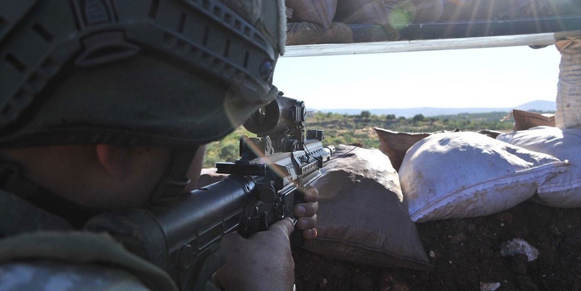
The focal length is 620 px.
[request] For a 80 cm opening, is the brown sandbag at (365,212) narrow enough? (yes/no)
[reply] yes
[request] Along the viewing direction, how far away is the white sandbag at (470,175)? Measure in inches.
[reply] about 73.1 in
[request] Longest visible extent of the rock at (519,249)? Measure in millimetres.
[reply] about 114 mm
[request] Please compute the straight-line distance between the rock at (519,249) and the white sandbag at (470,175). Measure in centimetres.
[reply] about 27.2 cm
